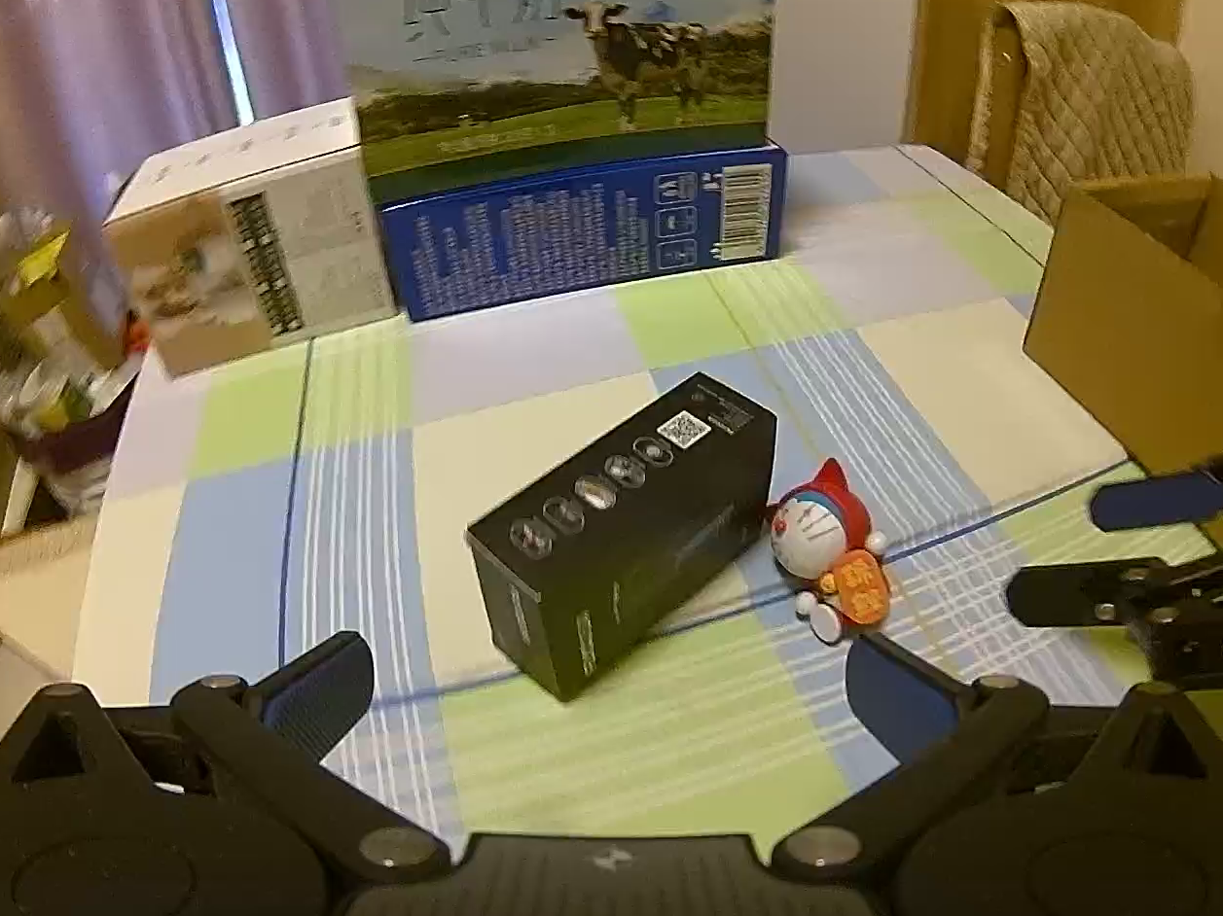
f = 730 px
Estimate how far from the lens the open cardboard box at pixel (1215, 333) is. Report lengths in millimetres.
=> Estimated at 281 millimetres.
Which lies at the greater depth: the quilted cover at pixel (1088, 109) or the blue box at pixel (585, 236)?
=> The quilted cover is the more distant one.
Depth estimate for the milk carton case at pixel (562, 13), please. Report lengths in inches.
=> That's 14.7 inches.
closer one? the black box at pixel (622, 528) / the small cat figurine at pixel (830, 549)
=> The black box, I think.
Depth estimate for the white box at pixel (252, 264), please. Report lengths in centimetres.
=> 42.8 centimetres, roughly.
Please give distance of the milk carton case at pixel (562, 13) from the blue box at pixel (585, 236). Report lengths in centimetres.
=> About 15.6 centimetres apart.
